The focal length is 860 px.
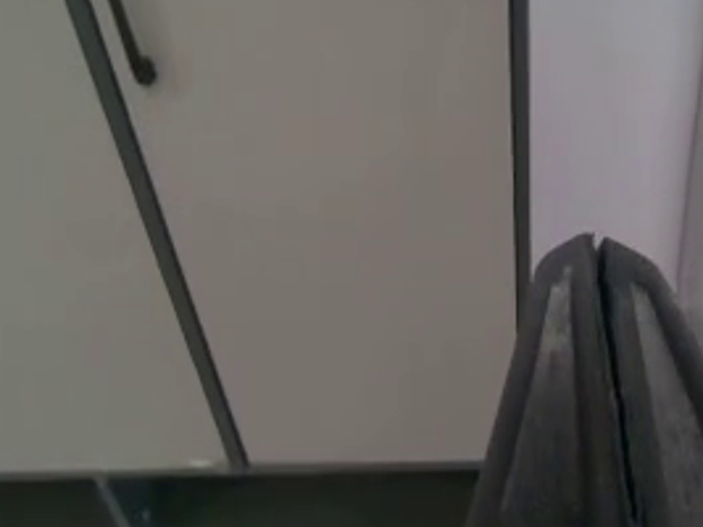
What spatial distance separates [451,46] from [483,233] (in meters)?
0.135

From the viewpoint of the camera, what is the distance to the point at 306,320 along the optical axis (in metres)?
0.665

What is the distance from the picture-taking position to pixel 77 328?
702 millimetres

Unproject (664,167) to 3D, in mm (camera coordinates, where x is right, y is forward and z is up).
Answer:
(320, 860, 100)

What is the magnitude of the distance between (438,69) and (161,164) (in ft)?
0.637

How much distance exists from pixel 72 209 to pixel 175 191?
0.241 ft

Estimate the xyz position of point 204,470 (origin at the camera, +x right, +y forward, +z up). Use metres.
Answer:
(-0.125, 0.791, -0.181)

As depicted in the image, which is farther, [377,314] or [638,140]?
[638,140]

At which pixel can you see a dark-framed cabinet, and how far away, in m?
[293, 109], 0.560 m

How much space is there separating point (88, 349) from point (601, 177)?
50.9 cm

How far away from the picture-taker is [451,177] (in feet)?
1.871

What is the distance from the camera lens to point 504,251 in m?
0.600

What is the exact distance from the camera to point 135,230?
0.635 metres

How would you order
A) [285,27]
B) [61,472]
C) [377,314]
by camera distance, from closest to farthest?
[285,27], [377,314], [61,472]

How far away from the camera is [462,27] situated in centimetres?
50.8

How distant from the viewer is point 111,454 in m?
0.792

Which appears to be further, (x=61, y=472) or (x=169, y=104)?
(x=61, y=472)

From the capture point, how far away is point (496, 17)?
1.642ft
